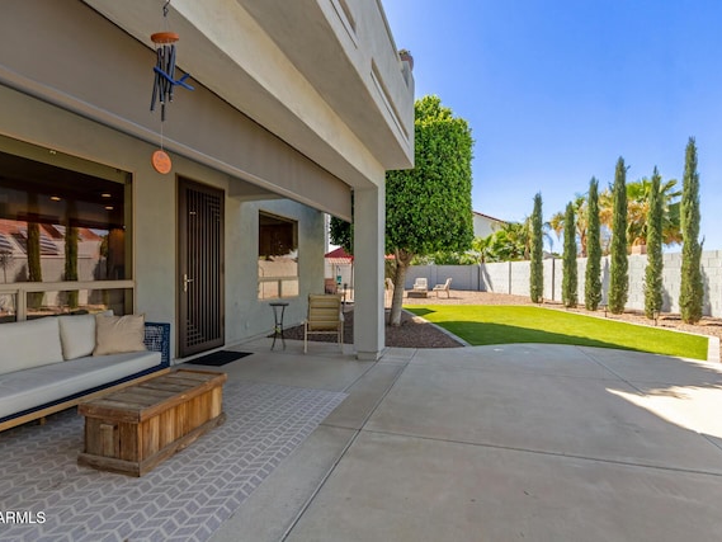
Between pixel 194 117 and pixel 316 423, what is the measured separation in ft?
9.88

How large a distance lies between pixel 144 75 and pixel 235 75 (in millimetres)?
614

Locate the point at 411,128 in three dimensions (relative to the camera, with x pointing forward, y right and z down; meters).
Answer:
(6.39, 0.92, -2.56)

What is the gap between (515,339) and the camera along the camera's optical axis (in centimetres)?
801

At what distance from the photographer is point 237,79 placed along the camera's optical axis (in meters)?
2.72

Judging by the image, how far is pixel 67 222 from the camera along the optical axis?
4.54 meters

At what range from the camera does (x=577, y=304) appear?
49.4 feet

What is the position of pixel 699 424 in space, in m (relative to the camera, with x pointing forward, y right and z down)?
(3.55, 3.41, 1.54)

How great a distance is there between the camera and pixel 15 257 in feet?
13.0

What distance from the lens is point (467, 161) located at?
8472 mm

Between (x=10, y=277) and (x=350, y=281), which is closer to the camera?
(x=10, y=277)

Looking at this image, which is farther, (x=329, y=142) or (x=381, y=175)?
(x=381, y=175)

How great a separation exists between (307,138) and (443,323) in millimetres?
7711

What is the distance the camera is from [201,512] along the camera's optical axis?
2.17m

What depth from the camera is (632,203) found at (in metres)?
17.4

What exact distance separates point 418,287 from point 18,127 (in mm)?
17189

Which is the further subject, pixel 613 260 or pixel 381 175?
pixel 613 260

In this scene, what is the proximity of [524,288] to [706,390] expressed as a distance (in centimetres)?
1464

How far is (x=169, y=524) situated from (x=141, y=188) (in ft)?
15.5

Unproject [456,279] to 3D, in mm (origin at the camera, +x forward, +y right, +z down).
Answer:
(23485, 6322, 598)

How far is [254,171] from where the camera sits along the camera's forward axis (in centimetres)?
396

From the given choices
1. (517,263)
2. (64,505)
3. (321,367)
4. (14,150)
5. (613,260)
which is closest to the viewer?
(64,505)

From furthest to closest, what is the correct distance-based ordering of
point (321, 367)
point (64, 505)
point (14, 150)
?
point (321, 367), point (14, 150), point (64, 505)
